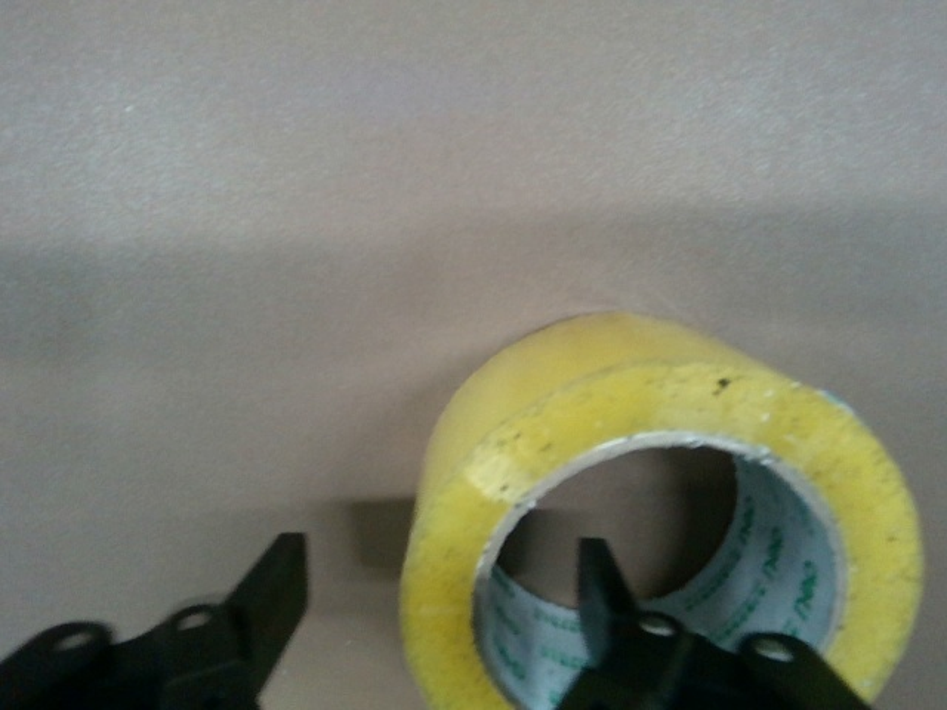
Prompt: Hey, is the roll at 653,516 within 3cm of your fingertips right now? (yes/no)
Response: No.

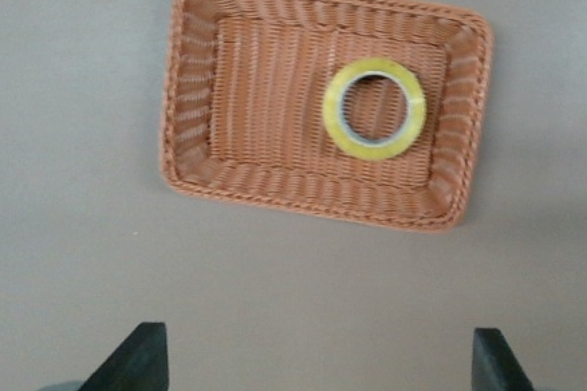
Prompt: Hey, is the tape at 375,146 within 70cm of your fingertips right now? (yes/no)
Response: Yes.

